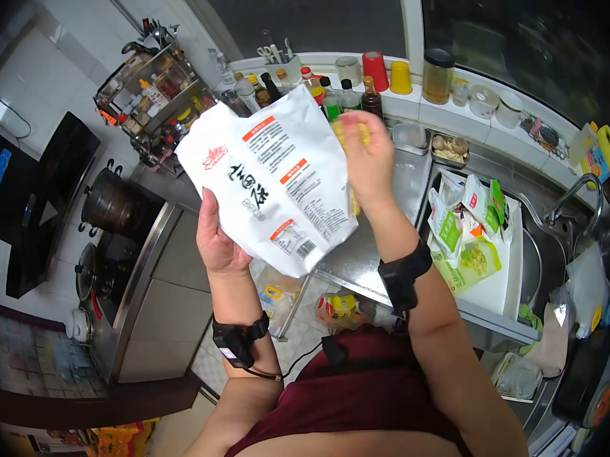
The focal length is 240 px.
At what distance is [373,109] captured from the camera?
0.594m

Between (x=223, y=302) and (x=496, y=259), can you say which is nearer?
(x=223, y=302)

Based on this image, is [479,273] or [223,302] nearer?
[223,302]

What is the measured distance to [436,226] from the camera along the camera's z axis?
508mm

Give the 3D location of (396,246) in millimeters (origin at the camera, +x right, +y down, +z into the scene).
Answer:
(112, 22, 274)

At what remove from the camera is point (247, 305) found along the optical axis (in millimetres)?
298

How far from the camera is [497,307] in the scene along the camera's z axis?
1.434 ft

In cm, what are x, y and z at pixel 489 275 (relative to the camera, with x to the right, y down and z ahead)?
(48.9, 12.0, 47.2)

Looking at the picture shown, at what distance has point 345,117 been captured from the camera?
26.4cm

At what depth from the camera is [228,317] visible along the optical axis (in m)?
0.294

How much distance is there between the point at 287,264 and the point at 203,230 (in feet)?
0.398

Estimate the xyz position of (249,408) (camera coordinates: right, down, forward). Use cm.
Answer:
(-6.9, 22.7, 22.6)

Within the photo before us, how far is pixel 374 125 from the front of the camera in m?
0.259

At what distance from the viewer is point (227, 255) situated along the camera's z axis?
0.269 meters

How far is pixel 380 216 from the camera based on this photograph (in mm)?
271

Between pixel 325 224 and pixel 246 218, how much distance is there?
4.31 inches

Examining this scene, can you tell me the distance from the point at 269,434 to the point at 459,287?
0.533 m

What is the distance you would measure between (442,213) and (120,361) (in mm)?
1640

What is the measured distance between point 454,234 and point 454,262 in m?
0.073

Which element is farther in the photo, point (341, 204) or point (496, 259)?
point (496, 259)

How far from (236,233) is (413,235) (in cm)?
22.1
